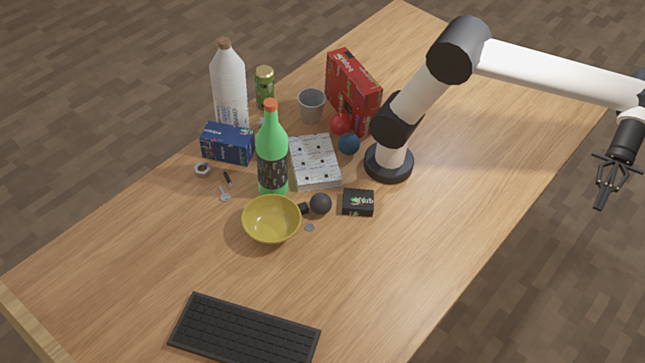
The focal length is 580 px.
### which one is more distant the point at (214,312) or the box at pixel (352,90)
the box at pixel (352,90)

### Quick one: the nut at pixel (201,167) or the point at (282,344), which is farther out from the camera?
the nut at pixel (201,167)

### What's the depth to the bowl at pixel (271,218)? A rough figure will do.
144 centimeters

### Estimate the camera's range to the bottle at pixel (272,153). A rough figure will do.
135 centimeters

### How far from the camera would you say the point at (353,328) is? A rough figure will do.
127 centimeters

